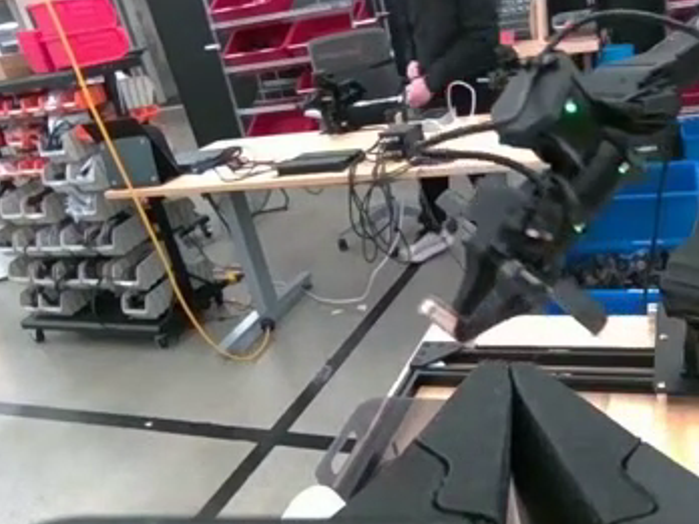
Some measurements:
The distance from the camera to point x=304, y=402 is 2.47 m.
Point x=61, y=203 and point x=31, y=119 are 0.38 m apart.
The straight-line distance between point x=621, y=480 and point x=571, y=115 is 0.46 m.
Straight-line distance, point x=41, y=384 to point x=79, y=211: 0.81 m.
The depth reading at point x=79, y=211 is 3.00 m.
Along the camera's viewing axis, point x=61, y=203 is 3.17 m out.
